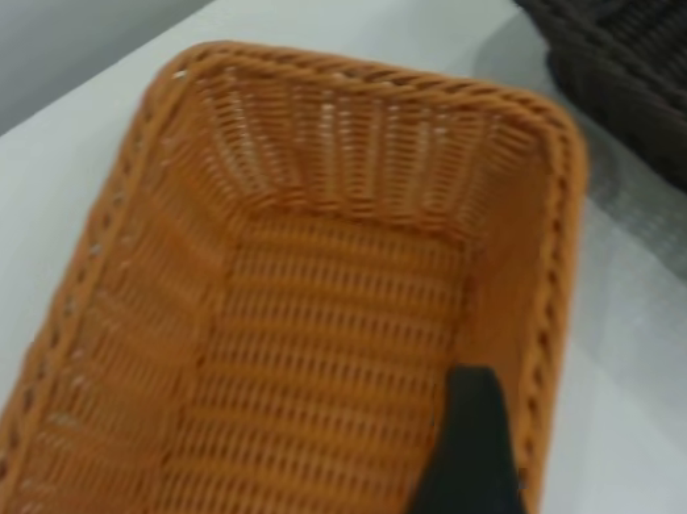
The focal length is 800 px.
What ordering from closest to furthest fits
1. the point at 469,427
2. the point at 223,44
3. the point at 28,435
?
1. the point at 469,427
2. the point at 28,435
3. the point at 223,44

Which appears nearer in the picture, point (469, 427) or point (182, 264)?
point (469, 427)

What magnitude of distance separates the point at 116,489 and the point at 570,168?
23.2cm

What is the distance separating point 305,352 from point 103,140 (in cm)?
17.4

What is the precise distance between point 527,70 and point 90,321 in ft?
0.891

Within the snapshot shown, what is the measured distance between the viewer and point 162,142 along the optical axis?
14.26 inches

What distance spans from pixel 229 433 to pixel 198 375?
0.033m

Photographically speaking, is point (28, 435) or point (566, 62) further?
point (566, 62)

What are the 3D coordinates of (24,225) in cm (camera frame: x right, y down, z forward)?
(-16.7, -1.7, 43.3)

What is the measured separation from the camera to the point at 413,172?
0.383 m

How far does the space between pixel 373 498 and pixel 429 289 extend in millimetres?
101

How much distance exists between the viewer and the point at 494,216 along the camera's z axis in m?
0.380

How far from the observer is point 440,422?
0.367 metres

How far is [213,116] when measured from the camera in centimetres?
38.4

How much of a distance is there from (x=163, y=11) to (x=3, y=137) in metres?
0.141

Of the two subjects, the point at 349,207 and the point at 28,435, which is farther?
the point at 349,207

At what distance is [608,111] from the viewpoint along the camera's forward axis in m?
0.404

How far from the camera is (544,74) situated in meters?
0.449

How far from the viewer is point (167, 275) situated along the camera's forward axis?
372 millimetres

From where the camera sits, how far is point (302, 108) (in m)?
0.373

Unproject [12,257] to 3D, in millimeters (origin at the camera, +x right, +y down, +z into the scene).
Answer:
(-169, 0, 426)

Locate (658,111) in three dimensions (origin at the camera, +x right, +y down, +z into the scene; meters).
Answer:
(0.136, -0.063, 0.343)

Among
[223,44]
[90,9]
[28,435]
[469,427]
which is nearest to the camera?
[469,427]
